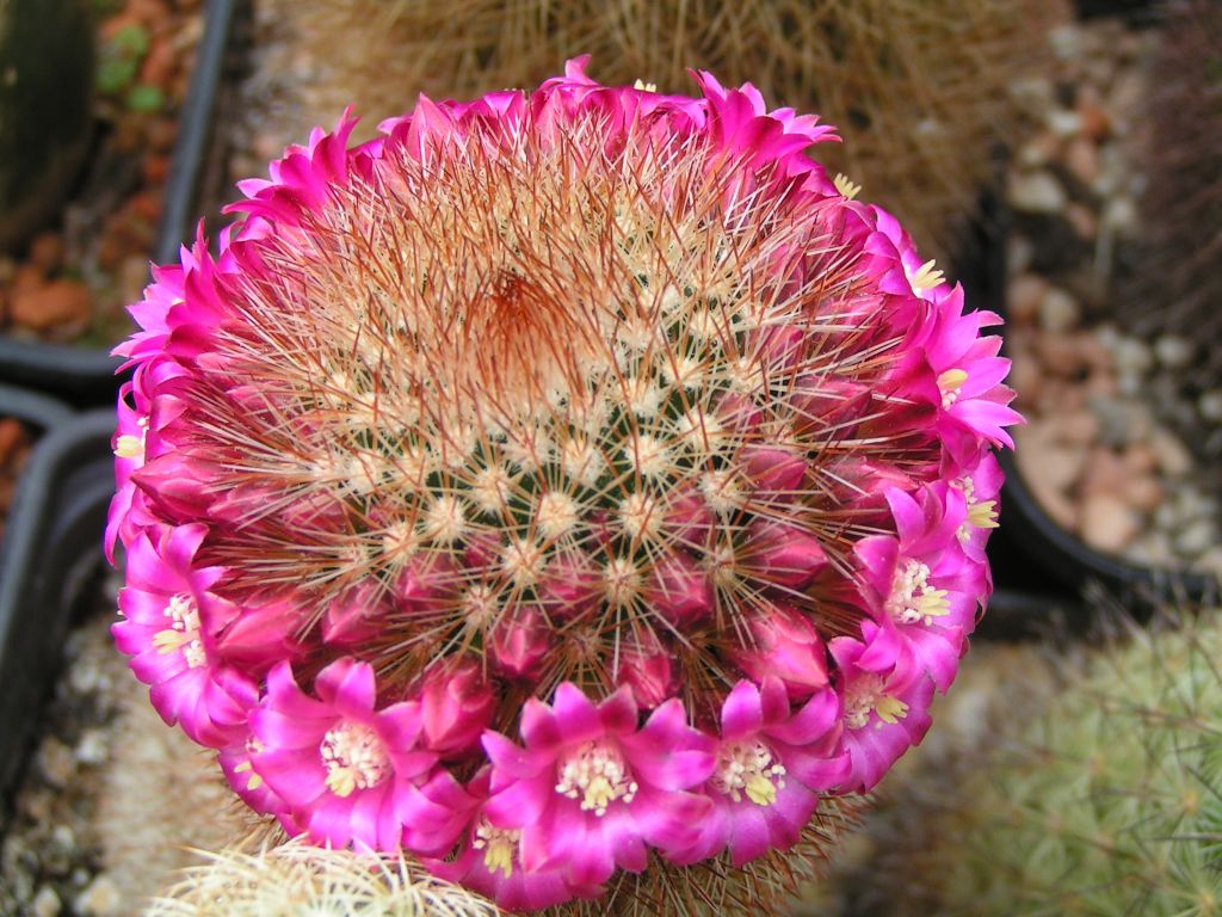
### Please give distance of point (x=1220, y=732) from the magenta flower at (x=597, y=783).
3.6 inches

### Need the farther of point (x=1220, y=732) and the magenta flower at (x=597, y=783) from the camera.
point (x=1220, y=732)

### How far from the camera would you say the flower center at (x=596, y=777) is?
6.6 inches

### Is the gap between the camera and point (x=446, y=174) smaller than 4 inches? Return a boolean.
false

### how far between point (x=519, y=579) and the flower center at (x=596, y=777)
0.8 inches

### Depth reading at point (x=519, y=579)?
6.9 inches

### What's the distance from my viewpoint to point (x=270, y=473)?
7.1 inches

